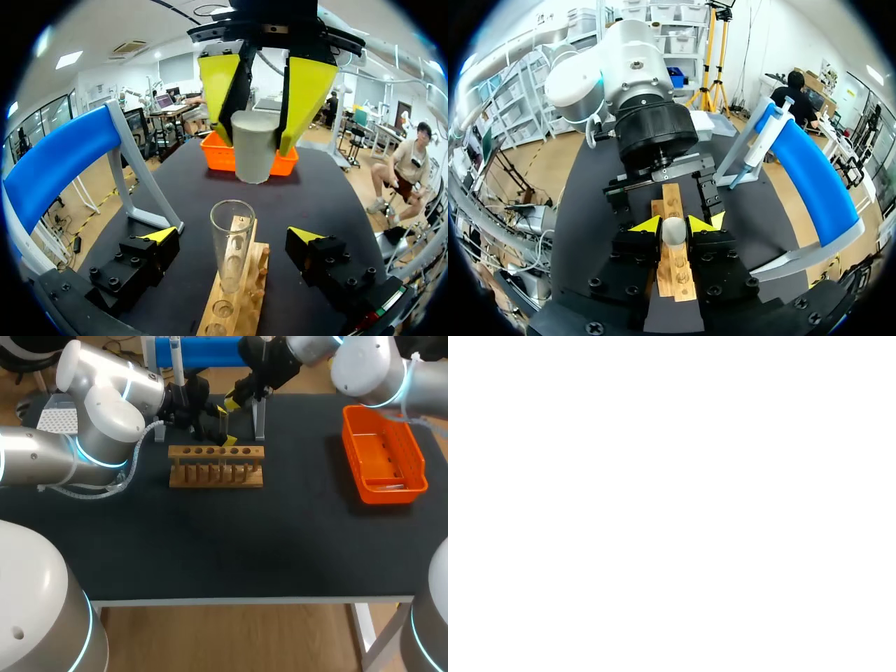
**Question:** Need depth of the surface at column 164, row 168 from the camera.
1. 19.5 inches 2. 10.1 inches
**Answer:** 1.

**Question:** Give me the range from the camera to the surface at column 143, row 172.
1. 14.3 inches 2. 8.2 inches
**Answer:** 2.

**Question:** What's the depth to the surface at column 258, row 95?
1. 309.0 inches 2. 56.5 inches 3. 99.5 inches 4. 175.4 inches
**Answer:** 4.

